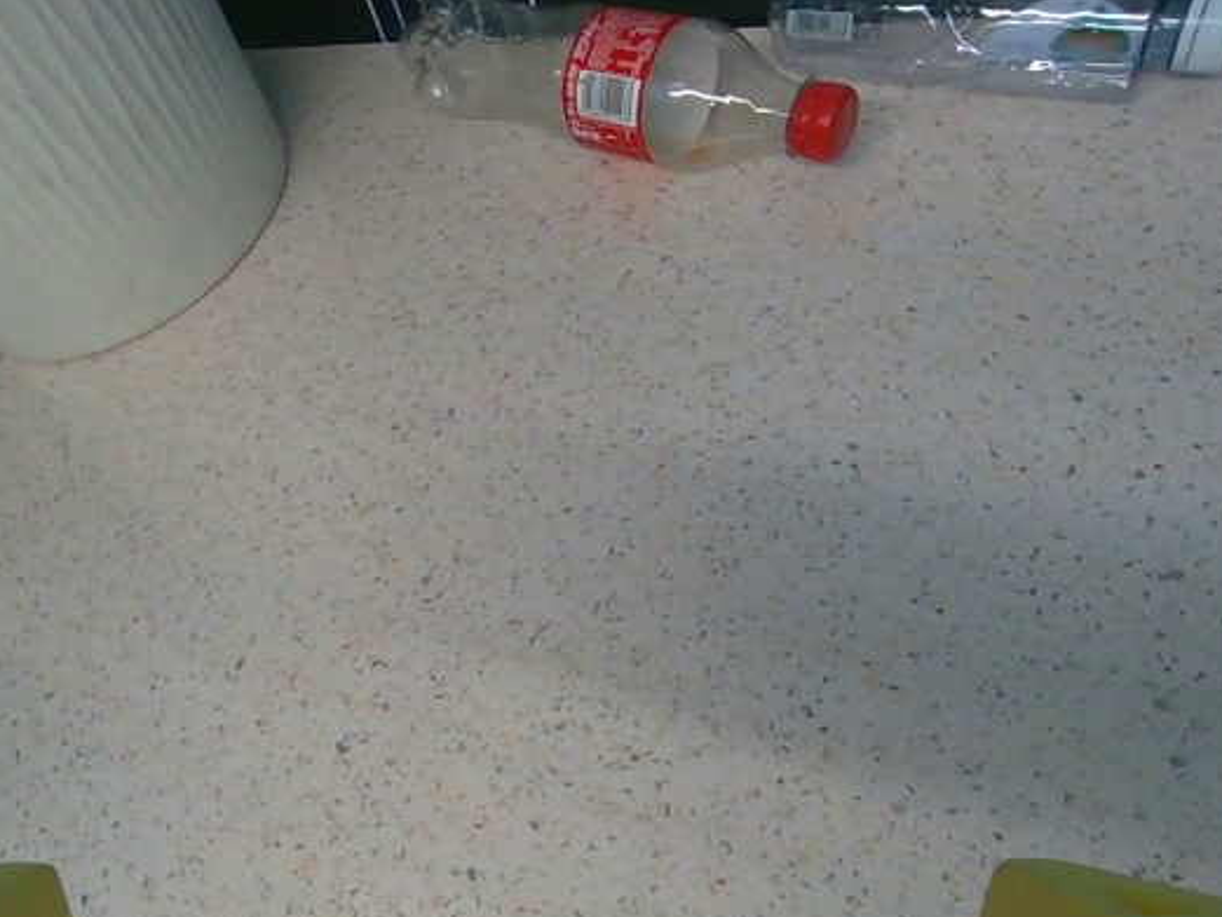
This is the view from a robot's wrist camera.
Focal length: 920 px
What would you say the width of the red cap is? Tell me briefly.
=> Somewhere near 2.8cm.
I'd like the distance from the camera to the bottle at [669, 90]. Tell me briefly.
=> Around 40.0cm.
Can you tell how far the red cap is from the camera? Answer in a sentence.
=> Its depth is about 37.2cm.
